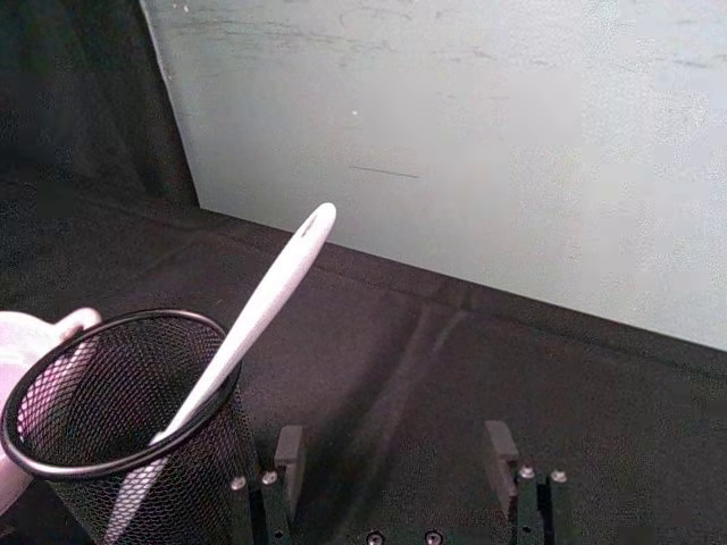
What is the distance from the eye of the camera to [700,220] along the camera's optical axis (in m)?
0.554

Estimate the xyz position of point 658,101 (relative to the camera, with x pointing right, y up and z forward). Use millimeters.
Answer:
(340, 198, 510)

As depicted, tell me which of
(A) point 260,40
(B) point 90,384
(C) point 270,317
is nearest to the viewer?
(C) point 270,317

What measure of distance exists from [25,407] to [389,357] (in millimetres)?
218

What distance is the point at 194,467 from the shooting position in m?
0.176

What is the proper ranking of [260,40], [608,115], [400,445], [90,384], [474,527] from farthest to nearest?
1. [260,40]
2. [608,115]
3. [400,445]
4. [474,527]
5. [90,384]

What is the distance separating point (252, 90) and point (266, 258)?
46.4 centimetres

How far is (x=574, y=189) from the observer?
1.990 ft

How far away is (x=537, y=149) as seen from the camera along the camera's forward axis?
602 mm

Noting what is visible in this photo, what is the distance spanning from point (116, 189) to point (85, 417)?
45.8 centimetres

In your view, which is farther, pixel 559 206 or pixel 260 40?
pixel 260 40

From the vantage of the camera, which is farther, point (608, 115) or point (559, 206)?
point (559, 206)

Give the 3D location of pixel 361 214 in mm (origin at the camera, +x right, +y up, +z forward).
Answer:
(-2, 106, 806)

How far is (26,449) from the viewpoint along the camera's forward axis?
16.0 centimetres

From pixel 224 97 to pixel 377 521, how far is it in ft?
2.561

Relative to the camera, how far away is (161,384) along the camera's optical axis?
0.232 m

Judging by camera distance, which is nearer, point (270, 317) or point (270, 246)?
point (270, 317)

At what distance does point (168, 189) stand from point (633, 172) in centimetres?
84.0

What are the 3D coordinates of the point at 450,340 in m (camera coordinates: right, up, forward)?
(0.067, -0.051, 0.341)

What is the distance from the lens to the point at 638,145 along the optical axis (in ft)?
1.781

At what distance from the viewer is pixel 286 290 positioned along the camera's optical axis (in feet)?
0.502

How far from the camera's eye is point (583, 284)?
676mm

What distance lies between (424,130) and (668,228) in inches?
13.97
